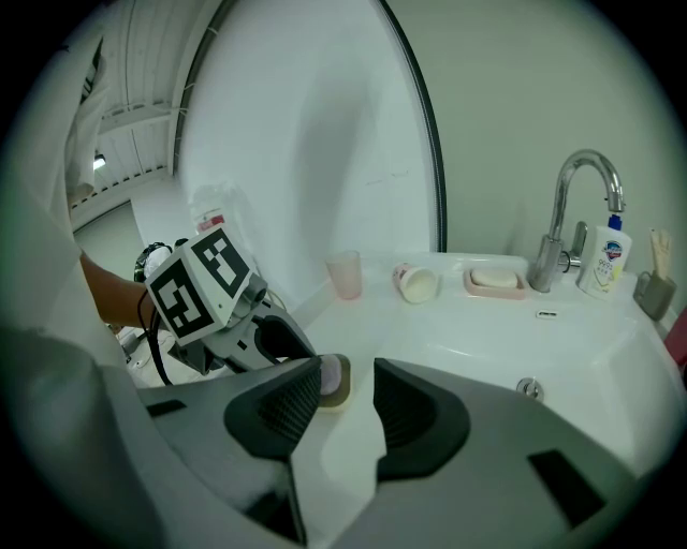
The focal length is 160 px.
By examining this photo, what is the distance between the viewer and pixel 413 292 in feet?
1.00

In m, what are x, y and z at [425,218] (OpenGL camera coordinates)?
(0.190, 0.139, -0.348)

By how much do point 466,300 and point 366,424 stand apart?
0.27 meters

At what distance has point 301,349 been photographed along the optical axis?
0.658 ft

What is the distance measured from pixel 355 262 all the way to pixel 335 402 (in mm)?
248

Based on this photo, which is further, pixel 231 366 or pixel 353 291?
pixel 353 291

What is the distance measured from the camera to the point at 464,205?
0.38 m

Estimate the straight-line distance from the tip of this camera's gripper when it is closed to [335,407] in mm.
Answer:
108

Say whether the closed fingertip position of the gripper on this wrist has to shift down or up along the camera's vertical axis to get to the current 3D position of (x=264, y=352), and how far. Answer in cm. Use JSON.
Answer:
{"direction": "down", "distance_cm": 2.4}

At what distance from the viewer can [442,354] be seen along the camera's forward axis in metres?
0.20

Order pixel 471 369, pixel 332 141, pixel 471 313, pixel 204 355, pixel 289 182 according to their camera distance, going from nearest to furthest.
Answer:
pixel 204 355
pixel 471 369
pixel 471 313
pixel 332 141
pixel 289 182

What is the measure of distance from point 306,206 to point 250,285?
0.48 metres

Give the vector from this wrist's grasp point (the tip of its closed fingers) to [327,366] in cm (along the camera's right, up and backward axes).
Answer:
(-1.4, -5.7, -8.0)

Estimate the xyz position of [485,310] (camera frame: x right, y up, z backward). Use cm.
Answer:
(26.0, -6.2, -24.3)

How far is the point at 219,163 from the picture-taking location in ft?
2.62

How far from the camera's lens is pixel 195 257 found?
3.65 inches

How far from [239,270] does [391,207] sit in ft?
1.21

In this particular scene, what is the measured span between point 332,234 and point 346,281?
25.2 cm

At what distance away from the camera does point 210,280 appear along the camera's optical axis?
10.0 centimetres

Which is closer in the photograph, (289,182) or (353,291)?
(353,291)

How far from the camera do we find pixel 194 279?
0.291 ft

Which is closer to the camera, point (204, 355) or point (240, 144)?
point (204, 355)

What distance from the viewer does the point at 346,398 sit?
0.16 m

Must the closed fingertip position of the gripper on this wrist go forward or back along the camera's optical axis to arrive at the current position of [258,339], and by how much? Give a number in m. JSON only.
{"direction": "forward", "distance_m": 0.044}

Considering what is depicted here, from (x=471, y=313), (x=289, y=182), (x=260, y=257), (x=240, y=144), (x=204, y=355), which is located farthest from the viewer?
(x=260, y=257)

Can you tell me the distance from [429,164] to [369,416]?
20.50 inches

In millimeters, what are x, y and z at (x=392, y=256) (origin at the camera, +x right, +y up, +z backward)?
(128, 55, -429)
